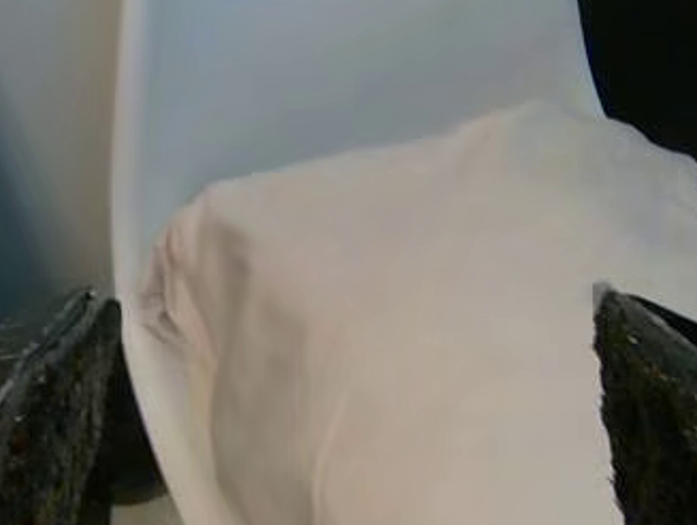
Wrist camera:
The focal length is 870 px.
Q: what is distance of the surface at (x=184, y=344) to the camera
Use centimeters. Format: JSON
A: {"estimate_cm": 51.8}
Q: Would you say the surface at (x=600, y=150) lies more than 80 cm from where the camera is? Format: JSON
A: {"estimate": false}
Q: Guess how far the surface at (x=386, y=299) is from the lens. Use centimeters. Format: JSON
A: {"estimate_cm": 41.2}
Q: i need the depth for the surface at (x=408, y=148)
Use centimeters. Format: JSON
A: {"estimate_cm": 53.3}
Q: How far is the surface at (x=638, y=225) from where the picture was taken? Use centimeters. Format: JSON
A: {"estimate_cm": 45.0}
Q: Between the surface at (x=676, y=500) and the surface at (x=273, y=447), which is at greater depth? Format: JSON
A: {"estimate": "surface at (x=273, y=447)"}
